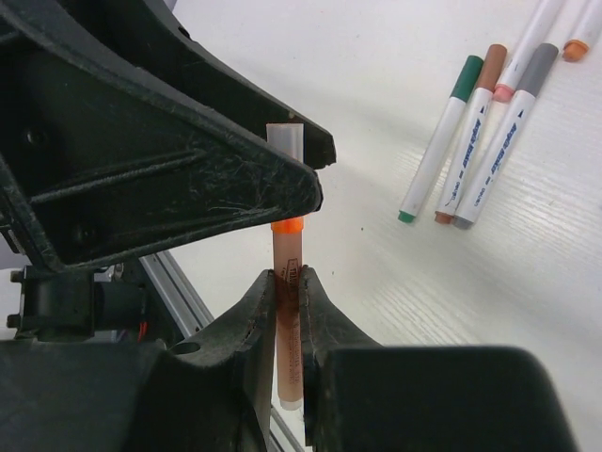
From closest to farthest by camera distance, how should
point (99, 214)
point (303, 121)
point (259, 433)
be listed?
point (259, 433) < point (99, 214) < point (303, 121)

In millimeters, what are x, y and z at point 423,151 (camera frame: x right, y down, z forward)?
(89, -57, 272)

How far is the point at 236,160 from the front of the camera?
0.108 meters

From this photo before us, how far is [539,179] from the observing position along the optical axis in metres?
0.220

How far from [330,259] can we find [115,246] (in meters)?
0.213

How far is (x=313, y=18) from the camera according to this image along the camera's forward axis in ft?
1.217

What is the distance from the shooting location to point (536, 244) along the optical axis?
0.216 meters

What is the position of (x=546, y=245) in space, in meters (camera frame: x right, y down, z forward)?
(0.141, 0.010, 0.213)

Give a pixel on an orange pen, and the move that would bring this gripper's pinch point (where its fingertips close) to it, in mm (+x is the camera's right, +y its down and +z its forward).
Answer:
(286, 250), offset (-1, -11, -10)

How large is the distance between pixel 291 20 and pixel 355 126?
0.541ft

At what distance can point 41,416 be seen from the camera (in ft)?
0.100

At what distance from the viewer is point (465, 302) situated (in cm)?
23.8

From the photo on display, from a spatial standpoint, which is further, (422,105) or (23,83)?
(422,105)

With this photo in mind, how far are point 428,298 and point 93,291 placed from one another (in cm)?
36.9

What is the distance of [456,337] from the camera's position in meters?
0.238

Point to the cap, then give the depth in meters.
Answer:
(285, 139), 0.128 meters

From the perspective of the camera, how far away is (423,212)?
265mm

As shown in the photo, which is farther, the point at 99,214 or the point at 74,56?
the point at 99,214

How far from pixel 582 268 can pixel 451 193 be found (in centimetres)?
8.4
